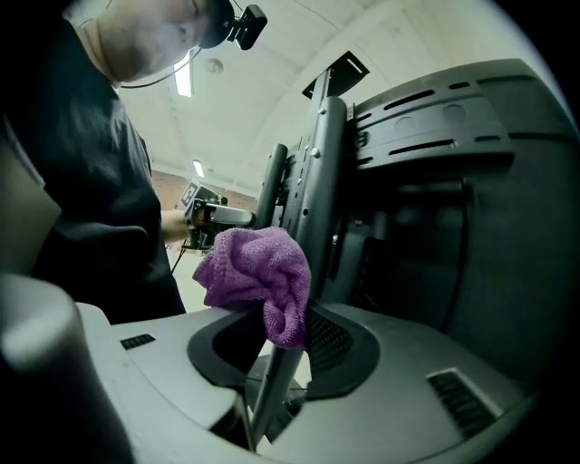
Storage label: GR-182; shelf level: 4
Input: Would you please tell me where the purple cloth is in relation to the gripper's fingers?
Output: Between the gripper's fingers
Input: the depth at the cloth located at (256, 270)?
Output: Approximately 0.3ft.
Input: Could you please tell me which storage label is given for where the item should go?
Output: The storage label given is GR-182.
Input: How far away from the viewer does point (202, 133) sit?
Output: It's 7.9ft away.
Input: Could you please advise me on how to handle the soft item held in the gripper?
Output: Grip it firmly enough that it doesn't slip, and keep its loose folds from snagging on nearby parts.
Input: am i right that point (254, 186) is further from camera than point (198, 242)
Output: yes
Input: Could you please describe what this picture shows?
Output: A fisheye view shows a gripper holding a purple cloth in front of a dark metal stand, with a person in a dark shirt wearing a head-mounted device on the left.
